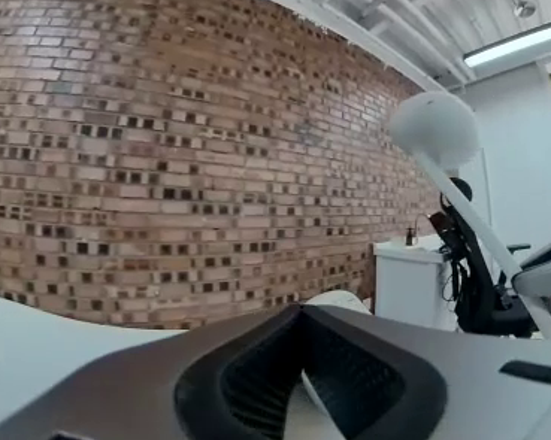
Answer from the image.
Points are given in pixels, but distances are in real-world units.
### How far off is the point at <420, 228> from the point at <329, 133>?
About 1.34 m.

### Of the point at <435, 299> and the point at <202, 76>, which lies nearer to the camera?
The point at <202, 76>.

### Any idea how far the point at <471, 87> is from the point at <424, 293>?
About 2.90 m.

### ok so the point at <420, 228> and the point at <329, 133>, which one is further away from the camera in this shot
The point at <420, 228>.

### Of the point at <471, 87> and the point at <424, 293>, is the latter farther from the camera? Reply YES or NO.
NO.

